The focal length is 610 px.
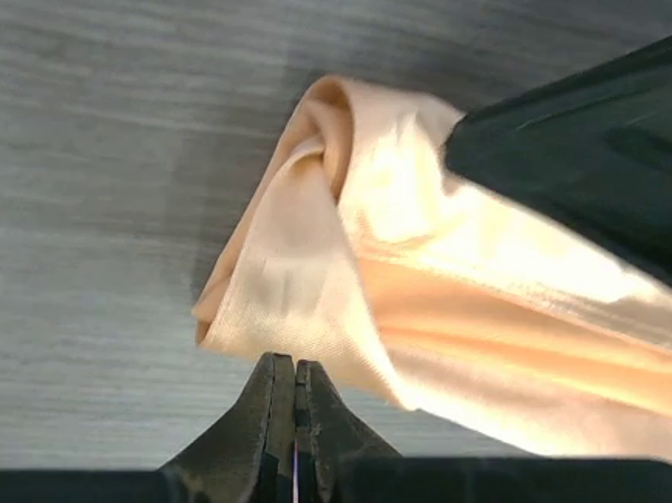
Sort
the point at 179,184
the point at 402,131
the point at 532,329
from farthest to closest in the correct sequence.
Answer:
the point at 532,329, the point at 179,184, the point at 402,131

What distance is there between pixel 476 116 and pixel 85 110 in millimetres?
103

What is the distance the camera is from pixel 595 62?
0.654ft

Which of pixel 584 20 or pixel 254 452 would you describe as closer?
pixel 254 452

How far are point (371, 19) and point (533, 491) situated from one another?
0.539ft

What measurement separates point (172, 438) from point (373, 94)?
0.132 metres

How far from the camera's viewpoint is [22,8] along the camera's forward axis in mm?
154

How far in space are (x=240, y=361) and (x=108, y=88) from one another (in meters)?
0.094

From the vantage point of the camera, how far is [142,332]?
190mm

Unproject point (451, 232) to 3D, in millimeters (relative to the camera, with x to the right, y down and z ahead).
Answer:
(32, -5, 172)

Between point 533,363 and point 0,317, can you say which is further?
point 533,363

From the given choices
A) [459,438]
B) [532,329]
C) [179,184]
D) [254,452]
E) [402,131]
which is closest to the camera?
[254,452]

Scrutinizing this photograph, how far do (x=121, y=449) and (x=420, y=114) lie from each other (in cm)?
14.7

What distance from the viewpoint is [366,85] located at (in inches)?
6.68

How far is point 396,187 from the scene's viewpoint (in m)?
0.161

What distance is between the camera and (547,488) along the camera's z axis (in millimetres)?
33

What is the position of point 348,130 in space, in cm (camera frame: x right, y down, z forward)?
(0.3, -3.1, 16.0)

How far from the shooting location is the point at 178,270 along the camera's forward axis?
18.6 centimetres

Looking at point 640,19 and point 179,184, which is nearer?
point 179,184

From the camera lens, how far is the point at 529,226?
0.179 m

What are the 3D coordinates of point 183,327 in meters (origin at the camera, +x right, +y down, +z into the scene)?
(-0.049, 0.025, 0.193)

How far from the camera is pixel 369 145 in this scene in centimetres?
15.6

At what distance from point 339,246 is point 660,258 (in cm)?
7.4
